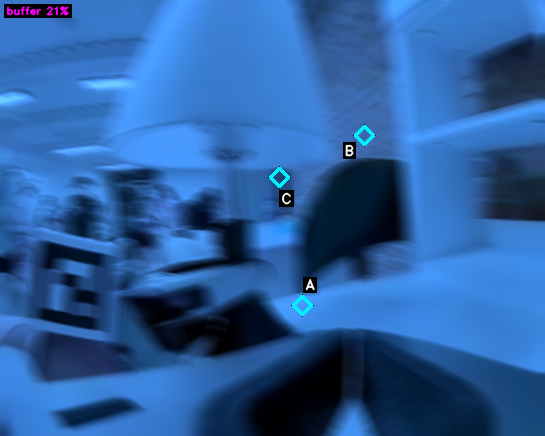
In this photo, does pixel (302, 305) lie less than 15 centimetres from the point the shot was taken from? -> No
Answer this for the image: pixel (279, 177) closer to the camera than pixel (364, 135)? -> No
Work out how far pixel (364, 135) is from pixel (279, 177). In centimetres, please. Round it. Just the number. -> 146
